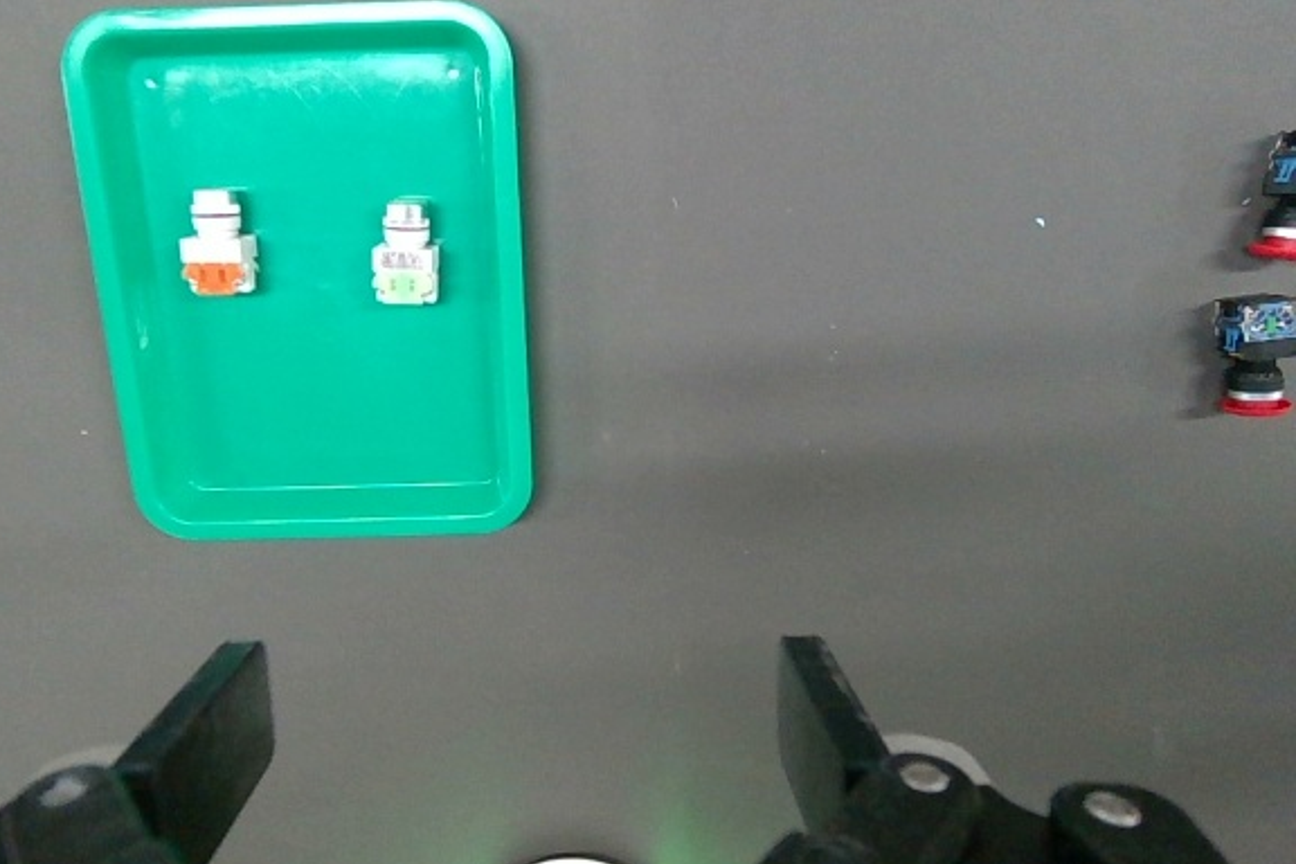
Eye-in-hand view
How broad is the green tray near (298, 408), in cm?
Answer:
26.3 centimetres
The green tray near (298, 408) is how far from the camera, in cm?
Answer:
58.4 centimetres
